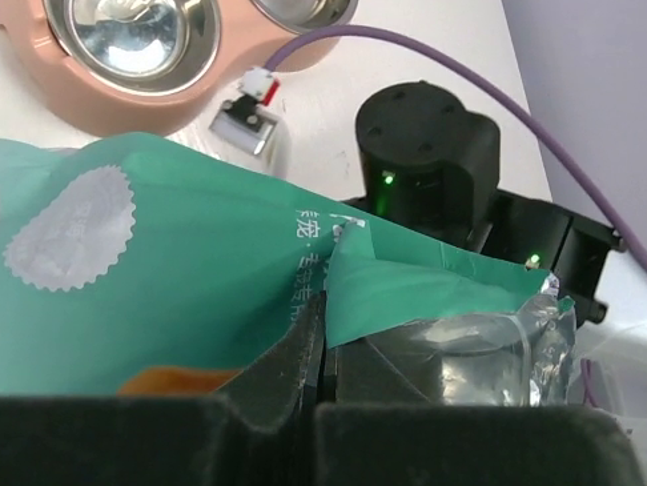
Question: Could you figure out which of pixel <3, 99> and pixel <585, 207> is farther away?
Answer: As for pixel <3, 99> and pixel <585, 207>, the farther away is pixel <585, 207>.

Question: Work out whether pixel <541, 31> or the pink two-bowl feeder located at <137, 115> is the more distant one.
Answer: Of pixel <541, 31> and the pink two-bowl feeder located at <137, 115>, the one sitting further away is pixel <541, 31>.

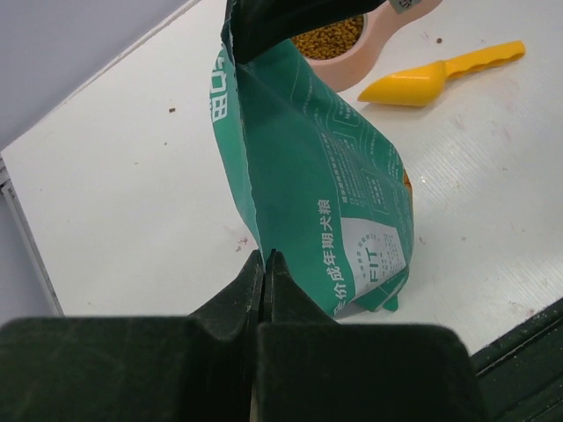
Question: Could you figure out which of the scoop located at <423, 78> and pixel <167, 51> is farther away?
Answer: As for the scoop located at <423, 78> and pixel <167, 51>, the farther away is pixel <167, 51>.

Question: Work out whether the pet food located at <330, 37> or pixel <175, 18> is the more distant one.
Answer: Of the pet food located at <330, 37> and pixel <175, 18>, the one sitting further away is pixel <175, 18>.

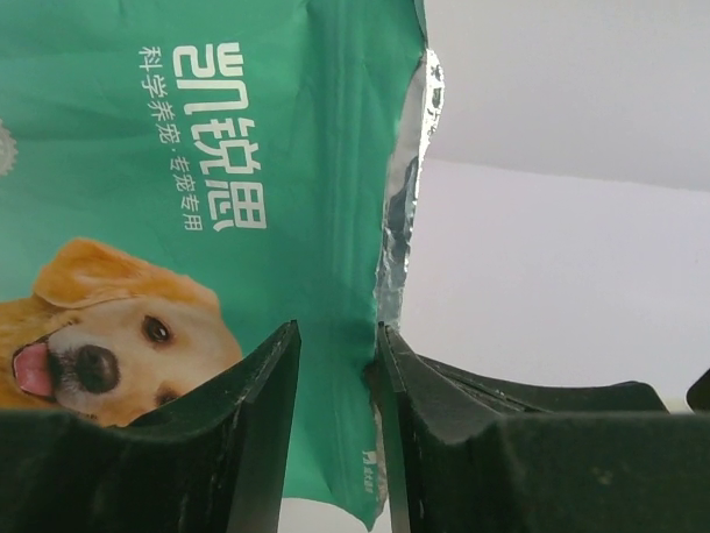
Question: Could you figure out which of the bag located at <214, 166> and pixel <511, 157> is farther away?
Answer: As for the bag located at <214, 166> and pixel <511, 157>, the farther away is pixel <511, 157>.

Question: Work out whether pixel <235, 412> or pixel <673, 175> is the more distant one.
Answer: Of pixel <235, 412> and pixel <673, 175>, the one sitting further away is pixel <673, 175>.

